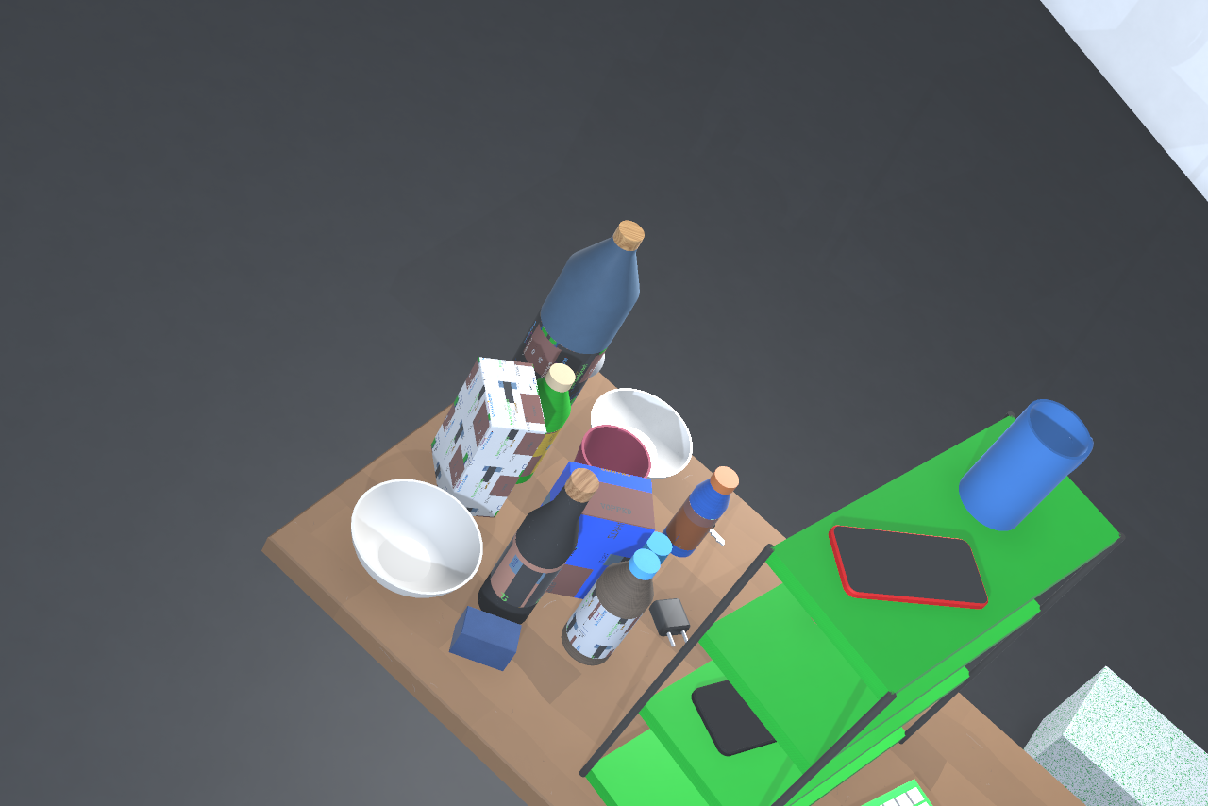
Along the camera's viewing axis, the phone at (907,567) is one hundred fifty-one centimetres out.
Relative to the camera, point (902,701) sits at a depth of one hundred sixty-one centimetres.
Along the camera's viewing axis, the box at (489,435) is one hundred eighty centimetres out.
